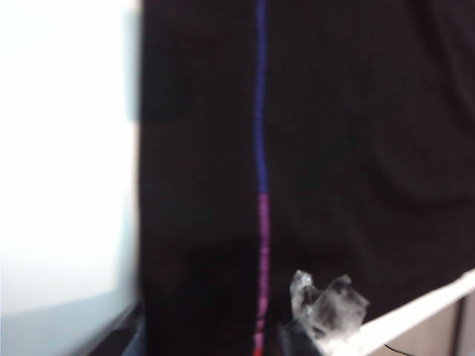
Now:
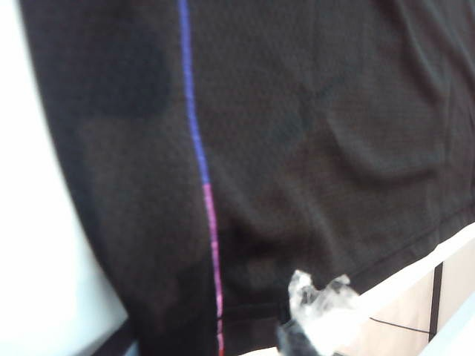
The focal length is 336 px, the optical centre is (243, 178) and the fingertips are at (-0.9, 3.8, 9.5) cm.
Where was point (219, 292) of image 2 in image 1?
[264, 295]
